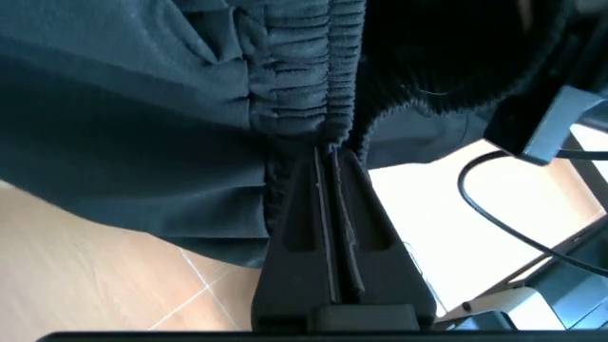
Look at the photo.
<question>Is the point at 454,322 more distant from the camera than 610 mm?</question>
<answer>No.</answer>
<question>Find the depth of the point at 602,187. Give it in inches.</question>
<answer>54.9 in.</answer>
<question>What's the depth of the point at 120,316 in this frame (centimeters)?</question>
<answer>114.7 cm.</answer>
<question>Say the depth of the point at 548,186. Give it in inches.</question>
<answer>55.9 in.</answer>
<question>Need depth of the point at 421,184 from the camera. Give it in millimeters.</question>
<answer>1358 mm.</answer>
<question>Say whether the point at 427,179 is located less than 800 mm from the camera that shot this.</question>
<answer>No.</answer>
